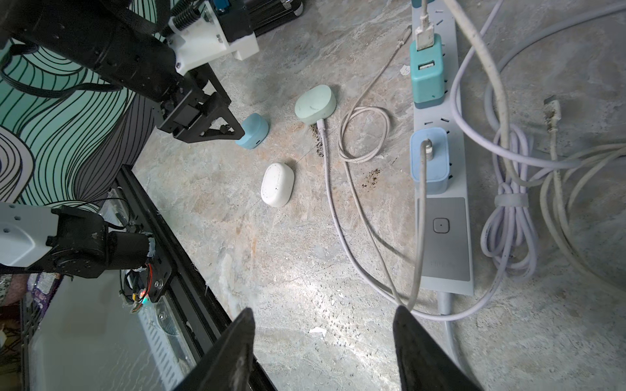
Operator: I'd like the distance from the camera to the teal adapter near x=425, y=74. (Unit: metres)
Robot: 0.187 m
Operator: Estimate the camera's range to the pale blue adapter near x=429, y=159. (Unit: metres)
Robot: 0.169 m
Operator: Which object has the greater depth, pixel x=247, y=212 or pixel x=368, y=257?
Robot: pixel x=247, y=212
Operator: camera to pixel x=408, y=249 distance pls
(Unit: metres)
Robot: 0.231 m
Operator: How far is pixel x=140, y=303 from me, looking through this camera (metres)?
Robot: 0.388 m
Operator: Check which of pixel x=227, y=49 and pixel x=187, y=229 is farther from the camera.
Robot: pixel x=187, y=229
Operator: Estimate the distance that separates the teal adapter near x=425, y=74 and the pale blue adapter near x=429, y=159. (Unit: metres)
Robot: 0.073 m
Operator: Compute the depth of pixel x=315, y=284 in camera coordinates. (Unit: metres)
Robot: 0.269 m
